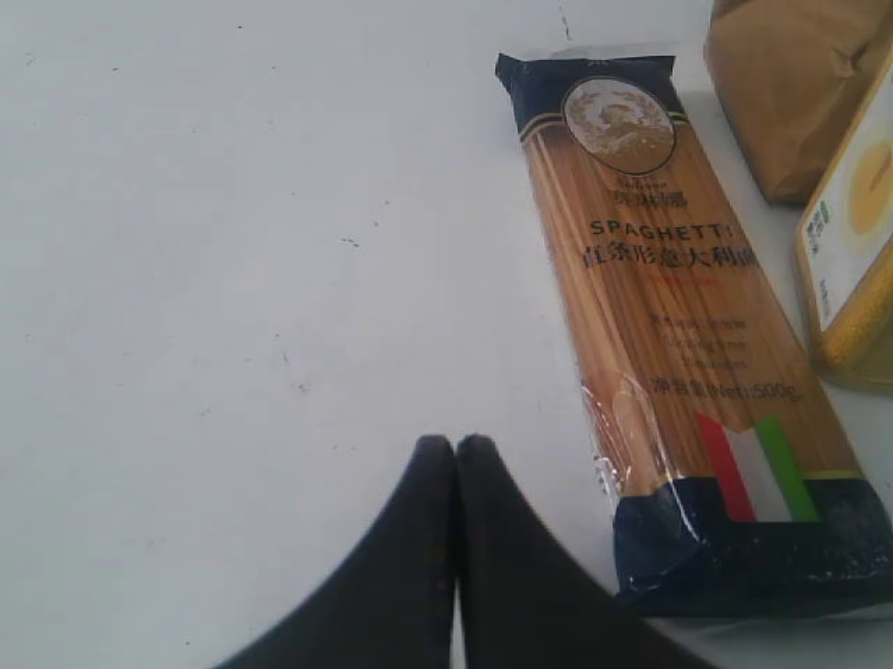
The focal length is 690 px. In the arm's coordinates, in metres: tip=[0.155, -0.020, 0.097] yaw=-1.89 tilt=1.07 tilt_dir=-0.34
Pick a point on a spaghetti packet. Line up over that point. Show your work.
Spaghetti packet: at (748, 514)
Spot straight below the gripper: (434, 659)
Offset right in the picture: about 0.069 m
Offset up in the picture: about 0.013 m
Picture right, in the arm's axes = (cos(yaw), sin(yaw)) = (cos(-1.89), sin(-1.89)) = (-0.314, -0.949)
Picture up, in the arm's axes = (-sin(yaw), cos(yaw)) = (0.949, -0.314)
Move = offset right * picture right + offset up * picture up = 0.069 * (-0.314, -0.949) + 0.013 * (0.949, -0.314) = (-0.009, -0.070) m
Target = tip + move = (0.155, -0.020) + (-0.009, -0.070) = (0.146, -0.090) m
Length of the move = sqrt((-0.009)^2 + (-0.070)^2) = 0.071 m
Already lined up (within 0.02 m)? 0.071 >= 0.02, so no
